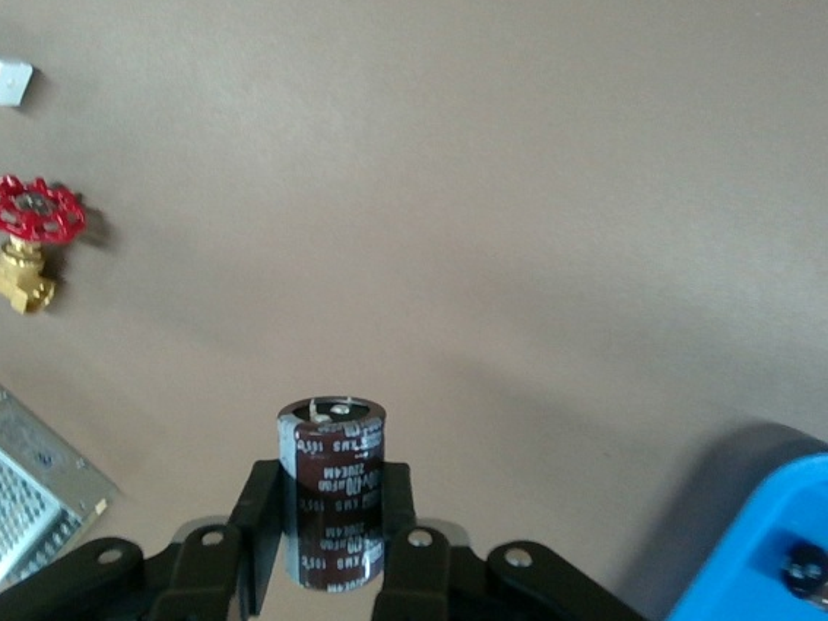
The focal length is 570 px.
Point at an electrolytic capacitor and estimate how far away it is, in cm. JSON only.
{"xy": [332, 487], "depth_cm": 14.5}
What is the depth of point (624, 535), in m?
0.329
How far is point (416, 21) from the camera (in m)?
0.292
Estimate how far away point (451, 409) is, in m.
0.327
